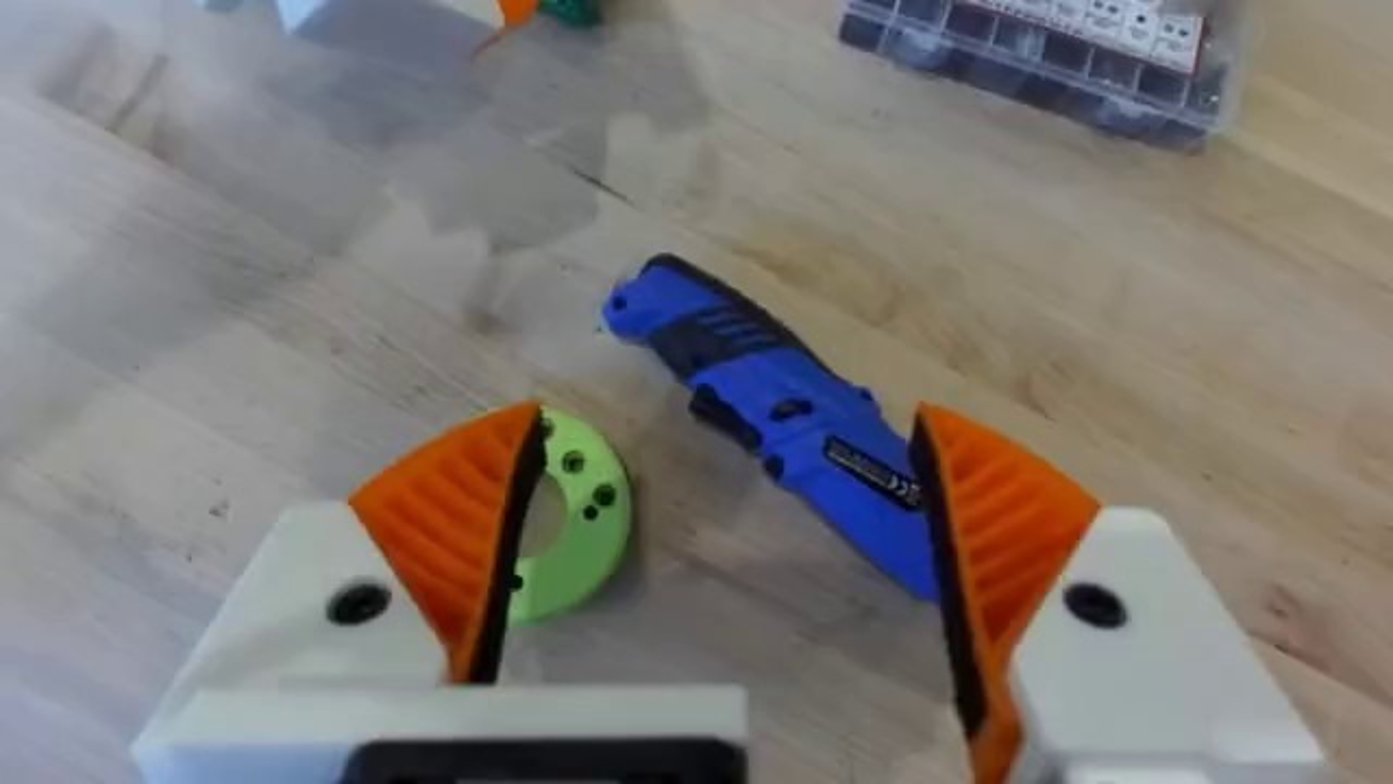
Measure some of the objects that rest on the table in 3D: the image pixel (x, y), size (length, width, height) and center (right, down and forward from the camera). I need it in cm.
blue cordless screwdriver: [821, 436]; [17.2, 5.1, 4.4]; [3.8, 1.0, 33.9] cm
green plastic ring: [588, 547]; [8.6, 4.2, 1.8]; [-4.9, 5.5, 34.0] cm

